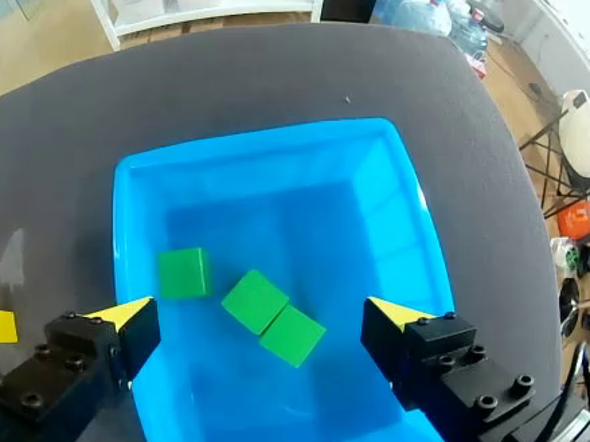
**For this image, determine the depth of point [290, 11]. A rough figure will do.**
1.14 m

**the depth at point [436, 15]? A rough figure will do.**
0.89 m

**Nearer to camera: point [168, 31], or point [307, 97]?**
point [307, 97]

